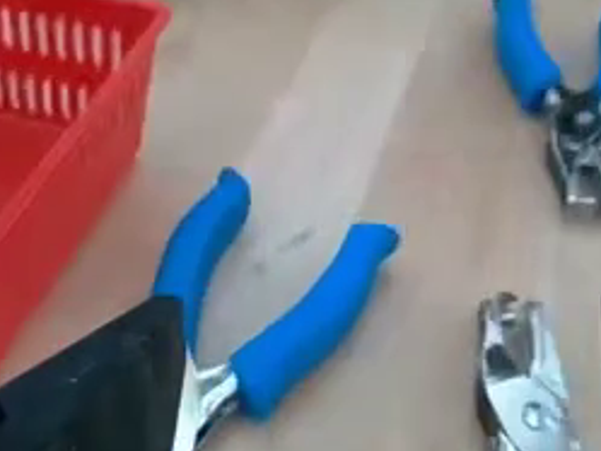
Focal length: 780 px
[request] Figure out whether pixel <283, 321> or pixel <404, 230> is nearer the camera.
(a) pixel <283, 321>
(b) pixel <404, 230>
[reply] a
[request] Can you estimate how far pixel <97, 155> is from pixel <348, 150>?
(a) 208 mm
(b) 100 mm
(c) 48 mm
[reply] b
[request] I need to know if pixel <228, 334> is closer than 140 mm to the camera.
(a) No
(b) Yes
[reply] a
